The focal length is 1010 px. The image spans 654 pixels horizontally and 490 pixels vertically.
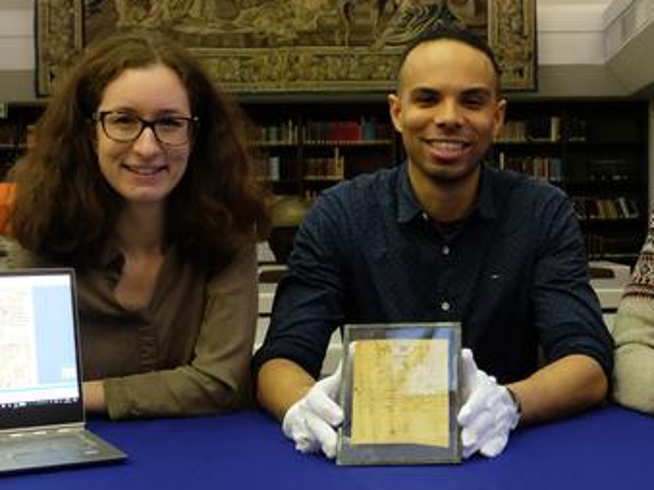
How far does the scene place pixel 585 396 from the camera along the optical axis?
4.73ft

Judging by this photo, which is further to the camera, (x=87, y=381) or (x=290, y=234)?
(x=290, y=234)

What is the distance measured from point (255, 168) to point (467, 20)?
829 cm

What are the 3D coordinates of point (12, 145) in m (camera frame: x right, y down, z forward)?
(-3.18, -1.02, 10.79)

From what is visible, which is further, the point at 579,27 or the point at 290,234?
the point at 579,27

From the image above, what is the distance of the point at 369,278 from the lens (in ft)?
5.89

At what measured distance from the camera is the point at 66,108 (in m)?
1.68

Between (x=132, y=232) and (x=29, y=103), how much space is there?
30.3ft

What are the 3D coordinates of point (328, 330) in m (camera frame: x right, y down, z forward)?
(0.01, 0.14, 1.72)

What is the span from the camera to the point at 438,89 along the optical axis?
5.39 ft

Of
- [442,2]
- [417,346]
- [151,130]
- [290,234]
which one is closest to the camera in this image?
[417,346]

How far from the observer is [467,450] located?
121 centimetres

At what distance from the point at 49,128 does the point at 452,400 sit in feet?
2.78

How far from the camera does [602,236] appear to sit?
10.3m

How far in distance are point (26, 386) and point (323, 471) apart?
0.45 meters

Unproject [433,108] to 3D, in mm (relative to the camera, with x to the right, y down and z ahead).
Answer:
(176, -225, 1660)

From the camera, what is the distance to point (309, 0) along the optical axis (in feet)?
31.9

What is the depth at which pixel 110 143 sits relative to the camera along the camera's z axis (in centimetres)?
161

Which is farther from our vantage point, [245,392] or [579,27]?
[579,27]

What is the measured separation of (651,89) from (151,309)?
8467 millimetres

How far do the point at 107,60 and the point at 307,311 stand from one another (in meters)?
0.52

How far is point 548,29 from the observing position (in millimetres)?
9804

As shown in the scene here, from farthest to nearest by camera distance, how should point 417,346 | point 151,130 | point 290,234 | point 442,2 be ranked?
1. point 442,2
2. point 290,234
3. point 151,130
4. point 417,346
